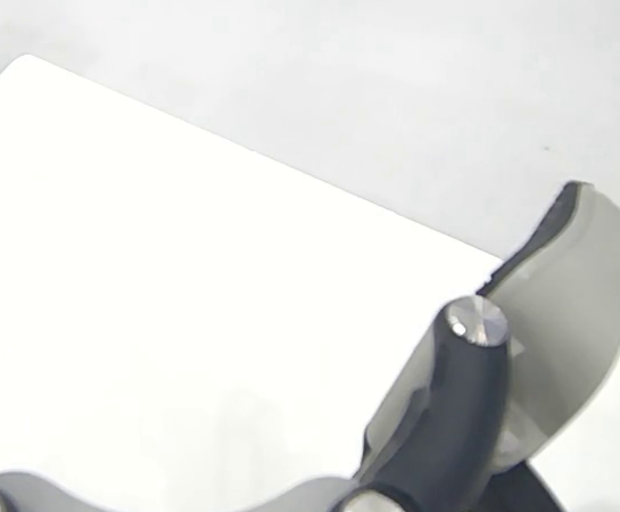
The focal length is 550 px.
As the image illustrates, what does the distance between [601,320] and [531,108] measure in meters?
1.16

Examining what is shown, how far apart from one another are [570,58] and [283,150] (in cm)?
62.5

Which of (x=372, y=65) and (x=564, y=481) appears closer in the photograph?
(x=564, y=481)

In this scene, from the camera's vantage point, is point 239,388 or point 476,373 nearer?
point 476,373

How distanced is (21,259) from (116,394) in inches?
7.73

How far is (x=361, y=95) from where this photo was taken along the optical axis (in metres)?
1.27

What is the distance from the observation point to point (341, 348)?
36.0 centimetres

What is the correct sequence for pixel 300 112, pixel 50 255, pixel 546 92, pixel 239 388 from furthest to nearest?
pixel 300 112
pixel 546 92
pixel 50 255
pixel 239 388

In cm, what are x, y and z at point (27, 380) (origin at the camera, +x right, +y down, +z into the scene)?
(-23.1, 10.5, 43.3)

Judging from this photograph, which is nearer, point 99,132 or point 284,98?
point 99,132

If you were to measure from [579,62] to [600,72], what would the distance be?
4.8 cm

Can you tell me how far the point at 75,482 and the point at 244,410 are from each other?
13.5 cm

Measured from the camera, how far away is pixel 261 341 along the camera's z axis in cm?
38.0

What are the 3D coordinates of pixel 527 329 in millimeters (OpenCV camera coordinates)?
(31, 10, 88)

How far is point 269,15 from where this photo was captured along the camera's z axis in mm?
1508

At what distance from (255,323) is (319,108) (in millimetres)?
985

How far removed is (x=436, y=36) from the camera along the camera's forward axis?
1.28 m

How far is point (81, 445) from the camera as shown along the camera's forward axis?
0.39m

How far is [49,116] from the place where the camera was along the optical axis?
602mm

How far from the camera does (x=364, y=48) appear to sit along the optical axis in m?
1.33

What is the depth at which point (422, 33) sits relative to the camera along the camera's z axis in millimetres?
1300

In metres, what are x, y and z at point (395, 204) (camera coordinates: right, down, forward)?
(0.165, -0.109, 1.126)

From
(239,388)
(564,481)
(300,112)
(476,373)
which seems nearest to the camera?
(476,373)
